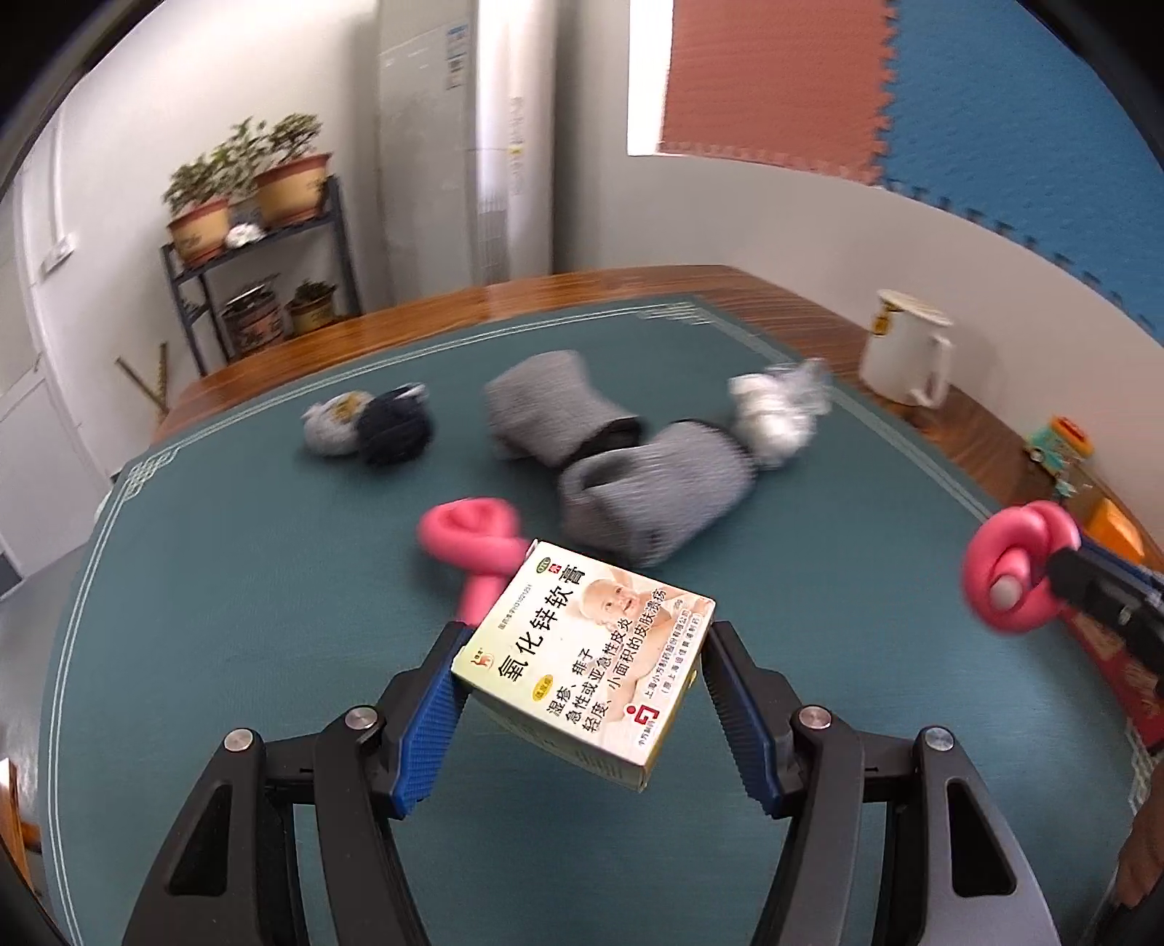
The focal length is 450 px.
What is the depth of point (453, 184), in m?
0.927
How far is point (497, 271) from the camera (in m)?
1.124
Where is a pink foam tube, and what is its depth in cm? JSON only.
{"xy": [474, 537], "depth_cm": 19.7}
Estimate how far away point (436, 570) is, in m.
0.220
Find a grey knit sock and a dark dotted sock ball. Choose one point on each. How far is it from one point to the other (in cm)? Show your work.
Grey knit sock: at (636, 503), depth ~ 19.3 cm
Dark dotted sock ball: at (393, 428), depth ~ 25.5 cm
Difference in the image plane ~ 14.9 cm
Depth difference = 25.5 - 19.3 = 6.2 cm
Straight-line distance = sqrt(difference in the image plane**2 + depth difference**2) = sqrt(14.9**2 + 6.2**2) = 16.1 cm
